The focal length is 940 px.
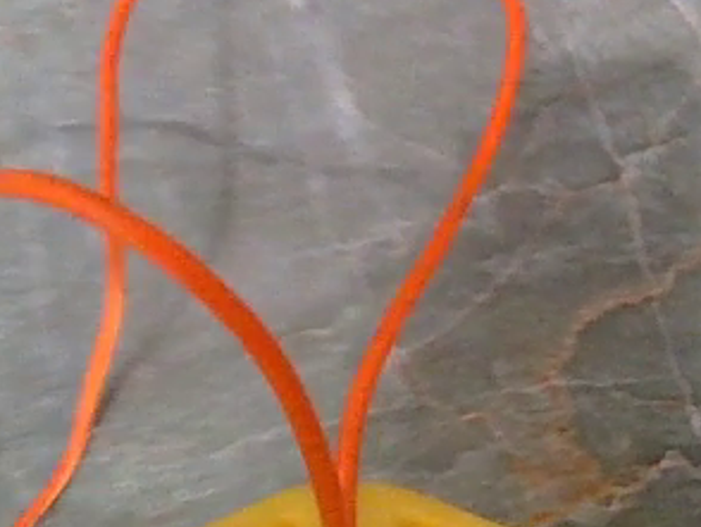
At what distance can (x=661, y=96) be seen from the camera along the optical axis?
102mm

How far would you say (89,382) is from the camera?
0.398 feet

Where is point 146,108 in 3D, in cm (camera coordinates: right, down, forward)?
(-2.6, -2.0, 11.6)

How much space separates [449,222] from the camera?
0.108m

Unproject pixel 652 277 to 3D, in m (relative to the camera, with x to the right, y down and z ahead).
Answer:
(0.034, 0.001, 0.104)

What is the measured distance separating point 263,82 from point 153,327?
1.33 inches

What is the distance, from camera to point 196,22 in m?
0.113

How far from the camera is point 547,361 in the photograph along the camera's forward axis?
0.354ft

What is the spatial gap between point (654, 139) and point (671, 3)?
0.015 m

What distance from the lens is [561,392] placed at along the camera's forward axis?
4.25 inches

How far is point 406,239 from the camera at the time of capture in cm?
11.0

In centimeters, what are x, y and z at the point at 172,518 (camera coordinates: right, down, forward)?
(-2.2, 3.2, 12.1)

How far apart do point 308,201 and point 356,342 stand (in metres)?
0.018

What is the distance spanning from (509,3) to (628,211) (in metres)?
0.027

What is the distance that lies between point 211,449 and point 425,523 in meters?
0.042

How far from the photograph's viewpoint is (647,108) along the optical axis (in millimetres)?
102

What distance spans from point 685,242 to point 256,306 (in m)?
0.051

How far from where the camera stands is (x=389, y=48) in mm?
108
